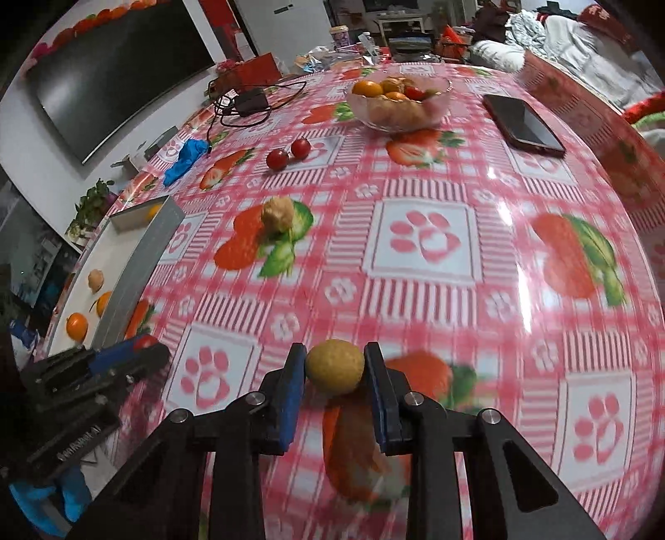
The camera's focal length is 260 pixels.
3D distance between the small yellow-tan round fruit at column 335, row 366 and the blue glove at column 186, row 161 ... 42.5 cm
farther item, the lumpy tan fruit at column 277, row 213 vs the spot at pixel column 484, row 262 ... The lumpy tan fruit at column 277, row 213
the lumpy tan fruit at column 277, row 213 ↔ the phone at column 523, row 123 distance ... 29.9 cm
